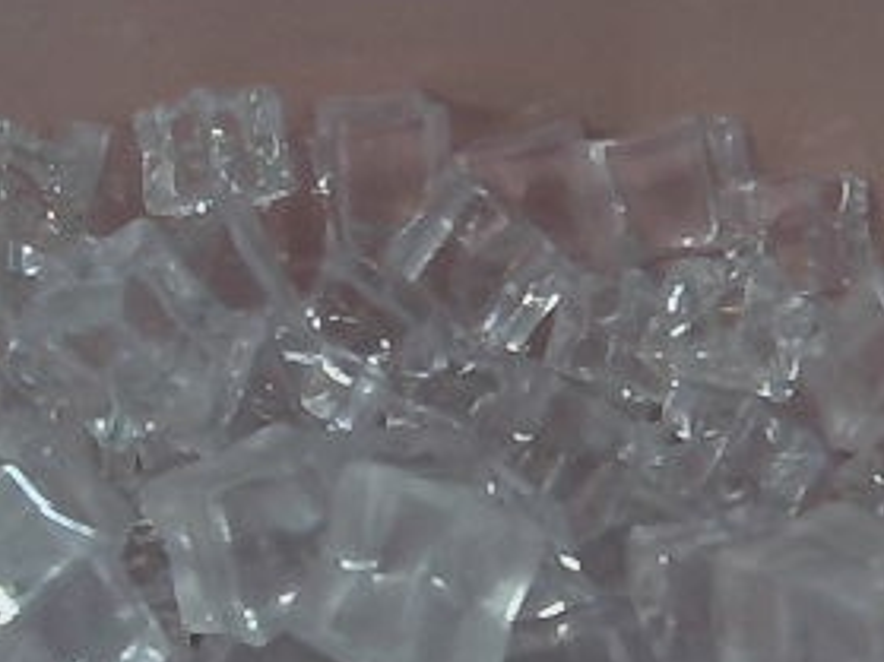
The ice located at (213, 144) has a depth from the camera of twenty-four centimetres.
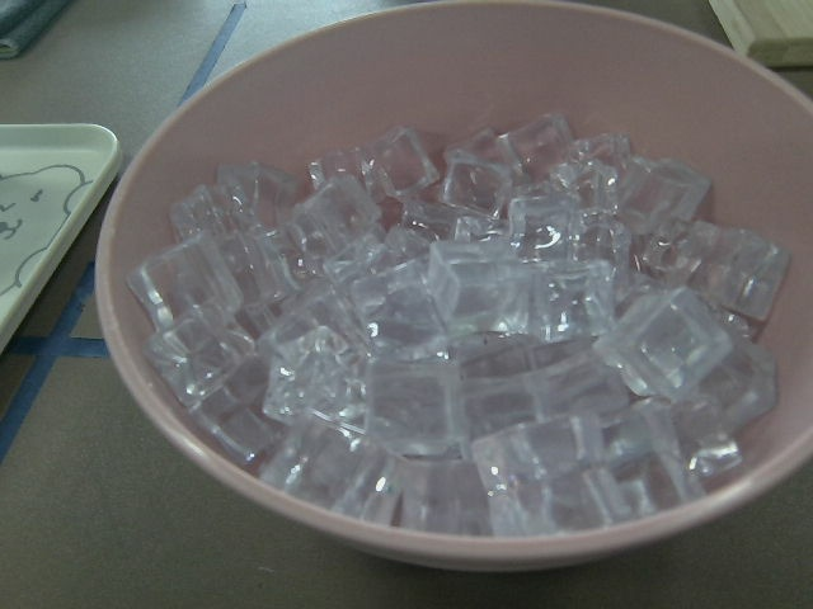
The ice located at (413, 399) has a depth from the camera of fifteen centimetres.
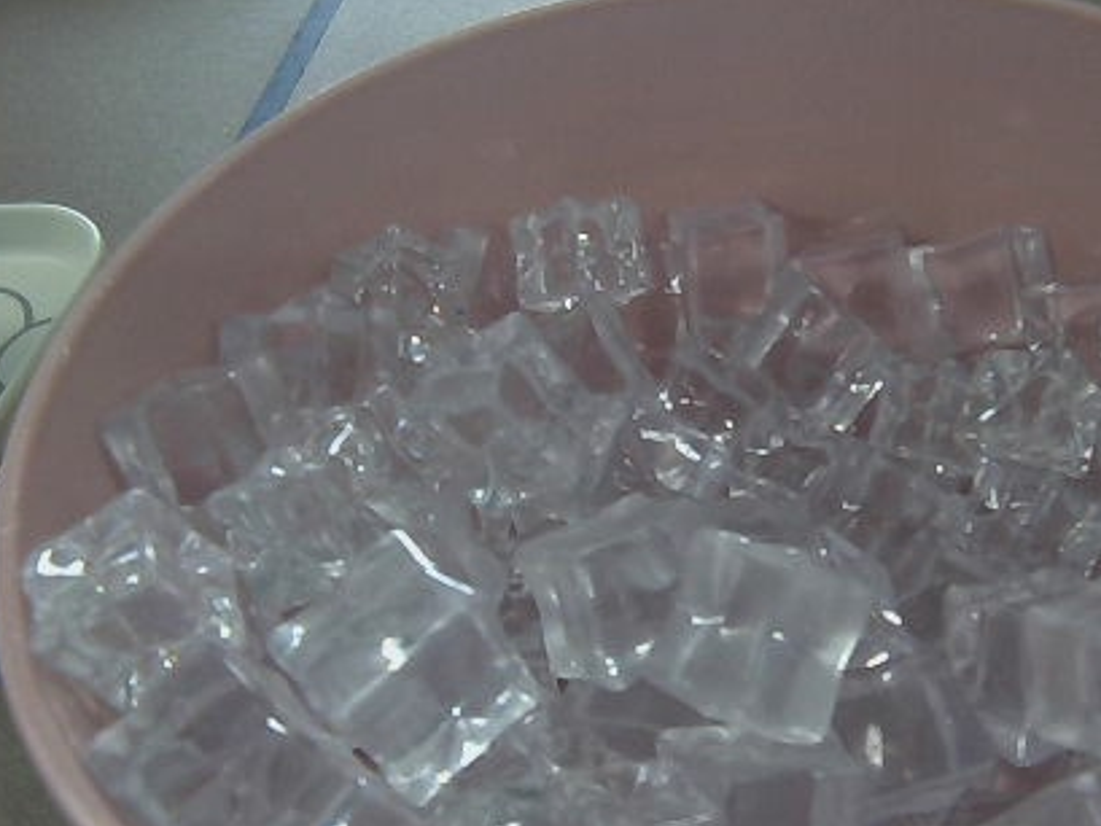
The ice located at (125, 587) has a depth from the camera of fifteen centimetres.
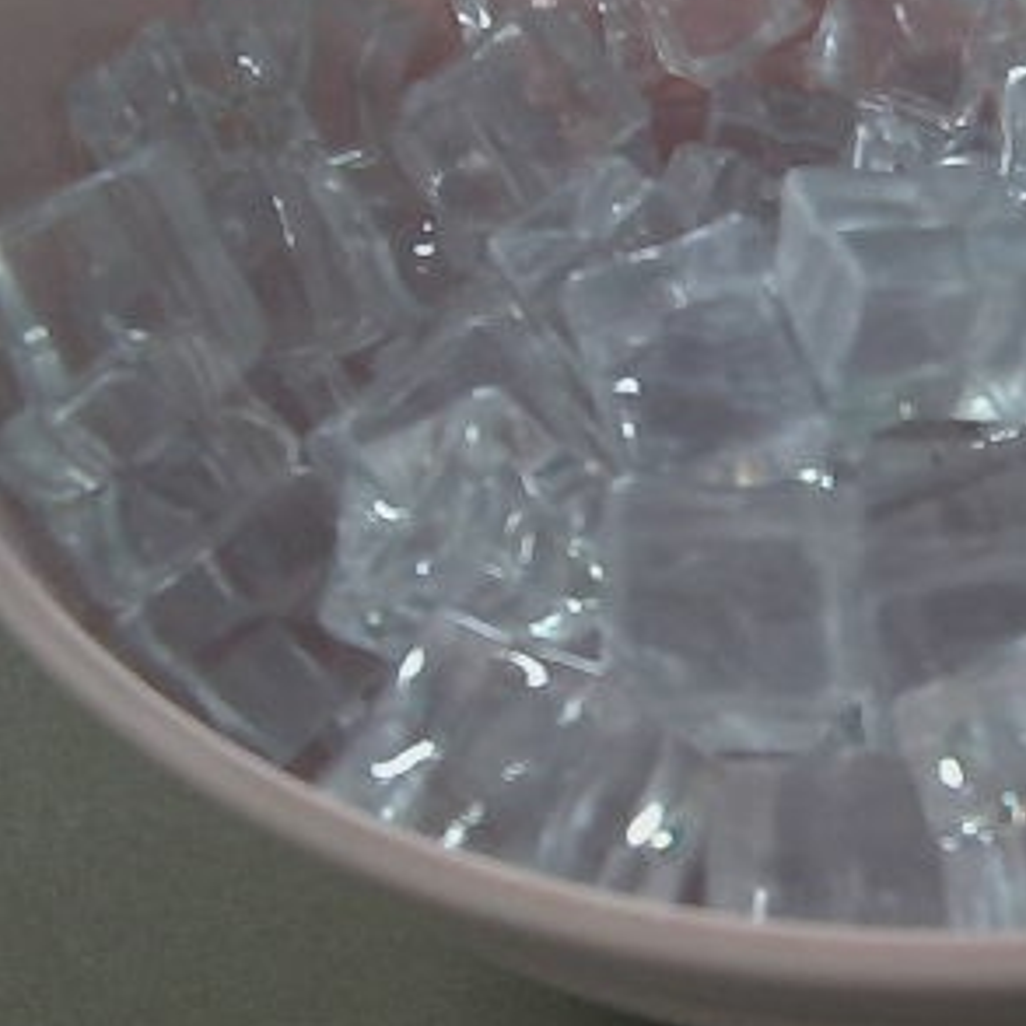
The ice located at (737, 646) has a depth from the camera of fourteen centimetres.
